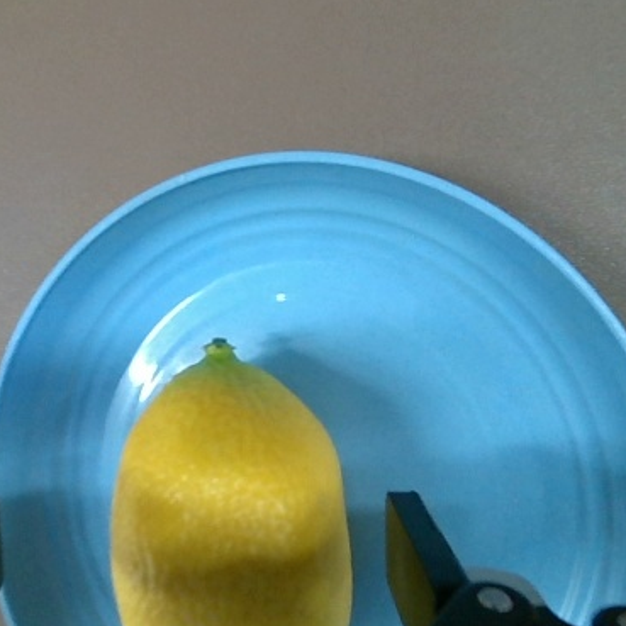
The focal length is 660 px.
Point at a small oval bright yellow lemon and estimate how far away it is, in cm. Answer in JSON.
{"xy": [231, 545], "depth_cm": 14.2}
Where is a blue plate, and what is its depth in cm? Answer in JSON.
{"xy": [469, 375], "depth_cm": 17.6}
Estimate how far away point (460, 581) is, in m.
0.113
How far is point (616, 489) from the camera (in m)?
0.161
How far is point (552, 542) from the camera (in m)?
0.166
